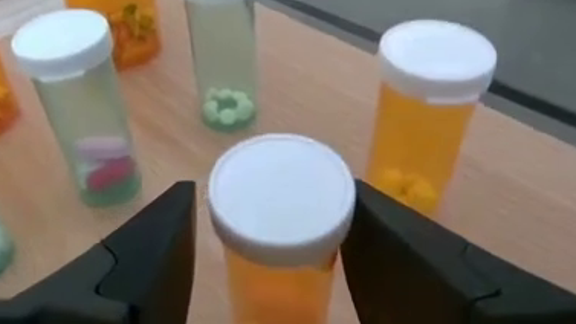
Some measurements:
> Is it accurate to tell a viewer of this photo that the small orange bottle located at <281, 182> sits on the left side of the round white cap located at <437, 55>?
yes
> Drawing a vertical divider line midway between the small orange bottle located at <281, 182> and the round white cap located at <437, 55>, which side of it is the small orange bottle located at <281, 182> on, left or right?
left
